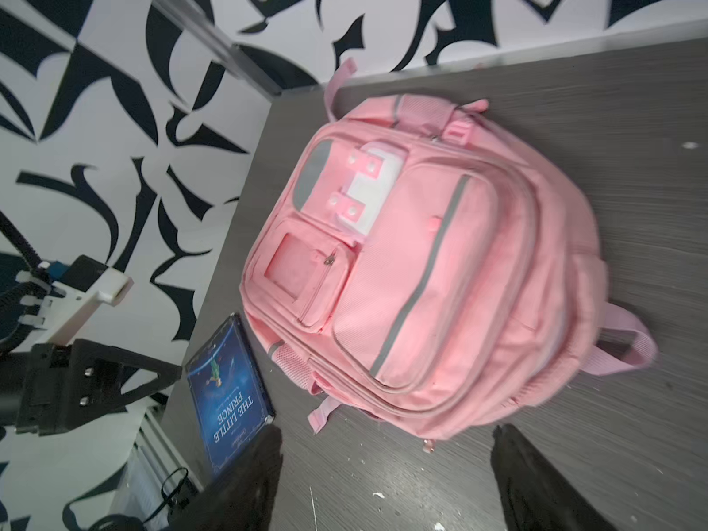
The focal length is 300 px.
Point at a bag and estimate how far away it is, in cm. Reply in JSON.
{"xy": [424, 282], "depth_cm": 30.9}
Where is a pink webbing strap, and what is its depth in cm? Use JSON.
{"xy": [347, 69], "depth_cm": 55.5}
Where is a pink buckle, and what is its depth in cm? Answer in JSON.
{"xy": [362, 163], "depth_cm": 39.5}
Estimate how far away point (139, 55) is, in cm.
53.3
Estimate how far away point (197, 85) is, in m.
0.609
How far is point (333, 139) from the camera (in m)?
0.428
